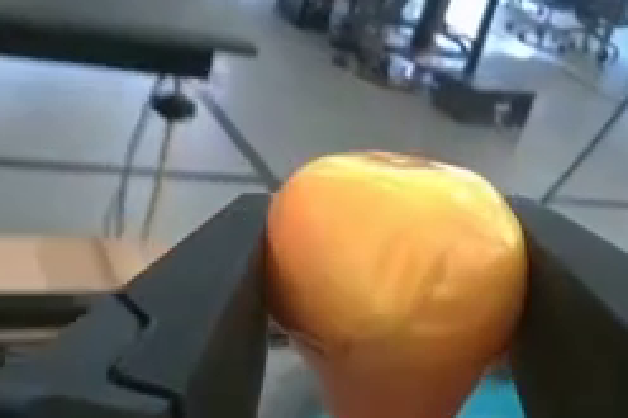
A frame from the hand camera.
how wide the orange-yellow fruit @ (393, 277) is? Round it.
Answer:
0.03 metres
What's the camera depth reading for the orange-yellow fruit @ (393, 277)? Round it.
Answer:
0.09 metres
